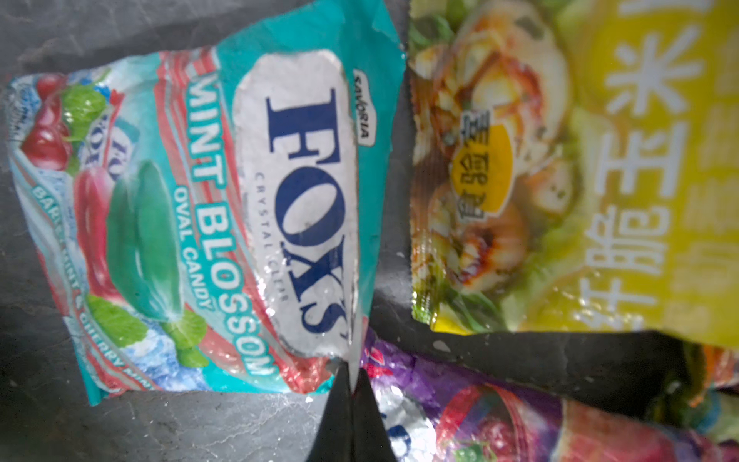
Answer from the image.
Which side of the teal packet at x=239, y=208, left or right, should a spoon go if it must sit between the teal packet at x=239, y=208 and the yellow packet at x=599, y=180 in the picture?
Right.

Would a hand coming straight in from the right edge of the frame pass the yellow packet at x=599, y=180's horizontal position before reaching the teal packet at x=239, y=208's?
Yes.

